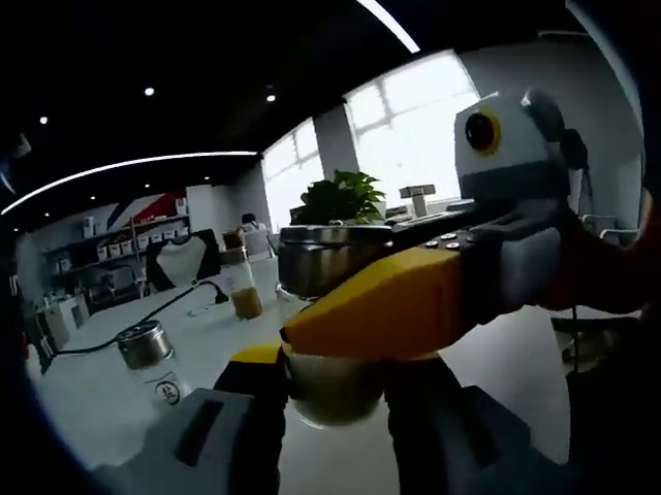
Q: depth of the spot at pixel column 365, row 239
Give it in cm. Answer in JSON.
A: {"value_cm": 6.9}
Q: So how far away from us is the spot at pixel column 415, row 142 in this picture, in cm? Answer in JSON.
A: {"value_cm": 215.6}
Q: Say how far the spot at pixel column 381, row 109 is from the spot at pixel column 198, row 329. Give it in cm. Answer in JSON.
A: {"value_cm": 286.0}
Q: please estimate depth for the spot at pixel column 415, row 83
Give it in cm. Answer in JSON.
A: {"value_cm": 190.5}
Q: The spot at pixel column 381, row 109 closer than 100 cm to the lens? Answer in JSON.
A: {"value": false}
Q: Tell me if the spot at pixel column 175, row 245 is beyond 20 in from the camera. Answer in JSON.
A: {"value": true}
